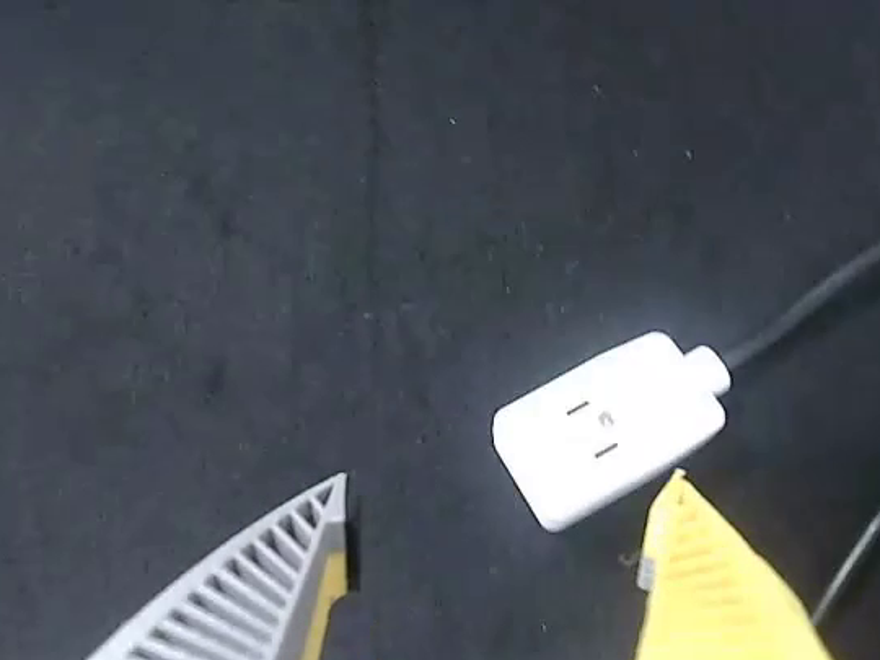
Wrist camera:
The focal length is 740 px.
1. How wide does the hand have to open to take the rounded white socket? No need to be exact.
Probably around 3 cm.
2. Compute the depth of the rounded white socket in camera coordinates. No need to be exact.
18 cm.
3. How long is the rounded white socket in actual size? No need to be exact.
Approximately 6 cm.
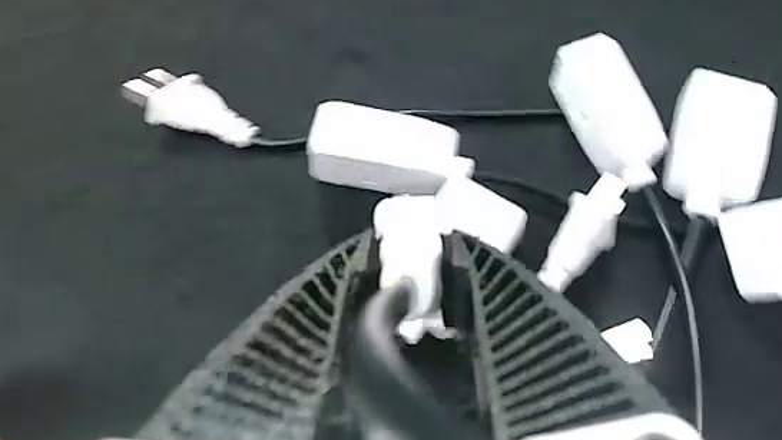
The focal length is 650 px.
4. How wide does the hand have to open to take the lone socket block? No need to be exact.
Probably around 3 cm.
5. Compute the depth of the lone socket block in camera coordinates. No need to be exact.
22 cm.
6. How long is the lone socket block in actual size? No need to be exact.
Approximately 6 cm.
